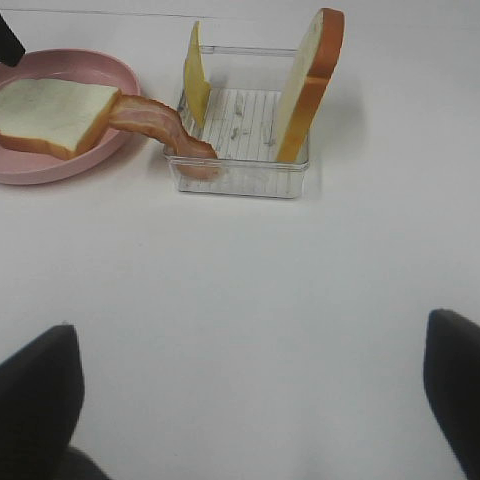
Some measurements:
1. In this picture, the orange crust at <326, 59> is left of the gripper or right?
Right.
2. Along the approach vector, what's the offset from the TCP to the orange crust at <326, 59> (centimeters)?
32.2 centimeters.
